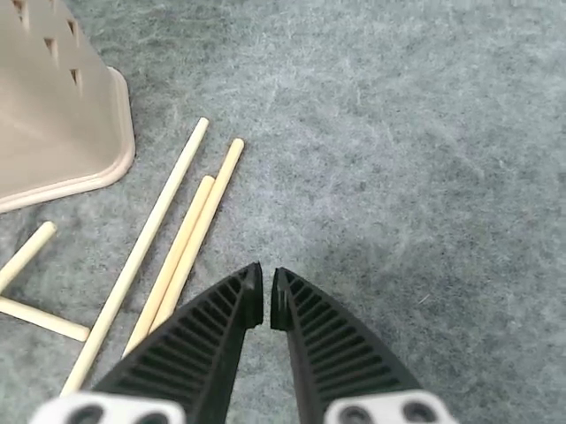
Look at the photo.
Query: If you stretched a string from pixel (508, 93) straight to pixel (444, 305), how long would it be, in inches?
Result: 4.2 inches
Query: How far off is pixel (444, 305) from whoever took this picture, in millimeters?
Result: 157 millimeters
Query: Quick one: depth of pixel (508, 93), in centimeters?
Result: 18.8 centimeters
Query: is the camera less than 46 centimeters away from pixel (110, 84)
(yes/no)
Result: yes
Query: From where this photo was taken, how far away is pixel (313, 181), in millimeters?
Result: 181 millimeters
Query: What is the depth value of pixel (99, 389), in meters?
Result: 0.078 meters
